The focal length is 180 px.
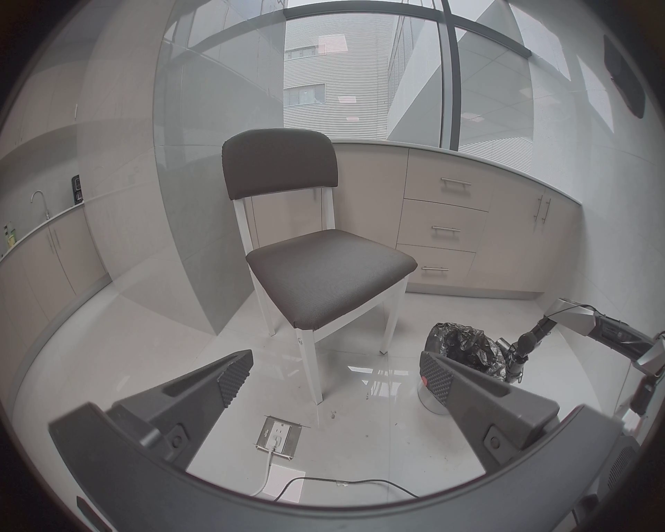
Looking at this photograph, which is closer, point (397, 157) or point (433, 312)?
point (397, 157)

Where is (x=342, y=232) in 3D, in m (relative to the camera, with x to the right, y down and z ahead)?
(0.035, -0.129, 0.659)

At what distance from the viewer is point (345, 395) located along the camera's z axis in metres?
0.549

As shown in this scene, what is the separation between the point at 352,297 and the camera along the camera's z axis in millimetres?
336

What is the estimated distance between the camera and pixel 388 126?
1.020m

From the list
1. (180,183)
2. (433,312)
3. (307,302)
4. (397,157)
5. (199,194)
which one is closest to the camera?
(307,302)

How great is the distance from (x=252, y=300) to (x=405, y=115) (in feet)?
5.143

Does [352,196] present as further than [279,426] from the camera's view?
Yes

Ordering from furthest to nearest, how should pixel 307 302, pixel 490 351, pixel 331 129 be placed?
pixel 331 129, pixel 490 351, pixel 307 302

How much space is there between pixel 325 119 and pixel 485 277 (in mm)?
1482

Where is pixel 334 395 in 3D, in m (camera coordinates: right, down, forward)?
(0.005, 0.450, 0.550)

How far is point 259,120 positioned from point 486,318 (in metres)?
1.753

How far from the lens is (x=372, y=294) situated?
36.4 cm

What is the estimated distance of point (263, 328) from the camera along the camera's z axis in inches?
31.85

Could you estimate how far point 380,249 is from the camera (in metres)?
0.508

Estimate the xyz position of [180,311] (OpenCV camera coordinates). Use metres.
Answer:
(-0.742, 0.217, 0.698)

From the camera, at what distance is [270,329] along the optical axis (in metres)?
0.753

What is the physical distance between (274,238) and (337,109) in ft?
3.340

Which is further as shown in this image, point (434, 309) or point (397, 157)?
point (434, 309)

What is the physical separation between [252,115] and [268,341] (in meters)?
1.169

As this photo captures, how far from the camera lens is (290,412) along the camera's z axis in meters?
0.489

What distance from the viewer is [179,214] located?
1.604 ft

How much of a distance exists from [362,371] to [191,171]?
0.987 m
